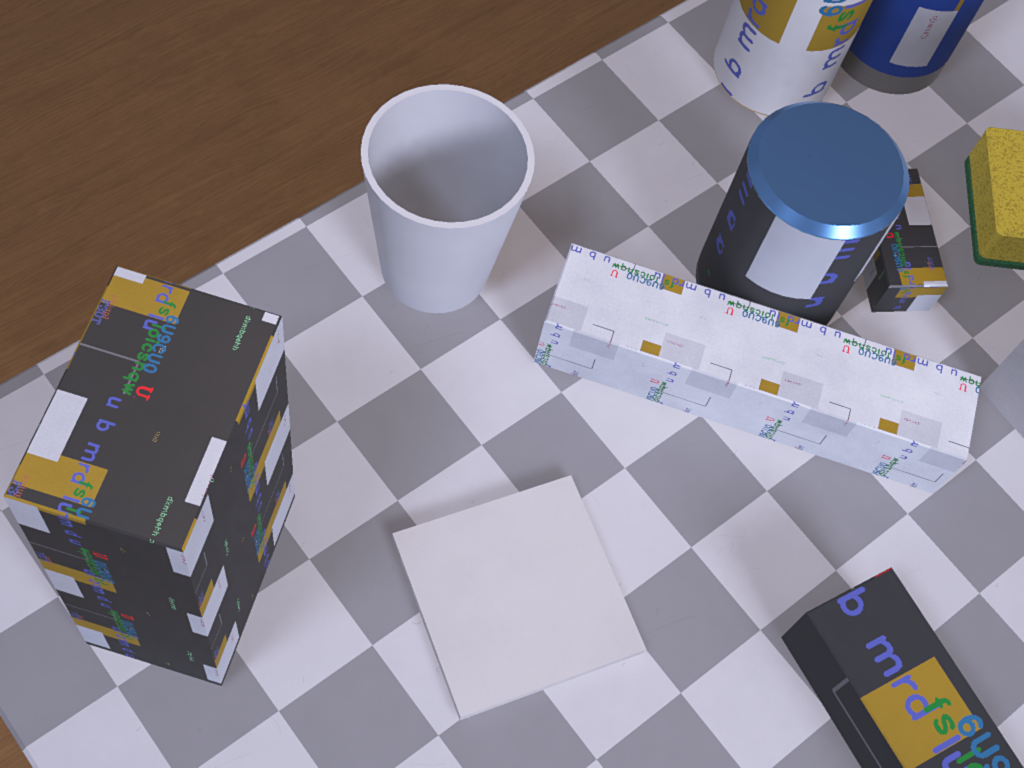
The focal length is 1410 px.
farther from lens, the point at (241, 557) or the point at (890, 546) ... the point at (890, 546)
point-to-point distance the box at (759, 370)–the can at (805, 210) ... 0.081 meters
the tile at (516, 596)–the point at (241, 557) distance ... 0.134 meters
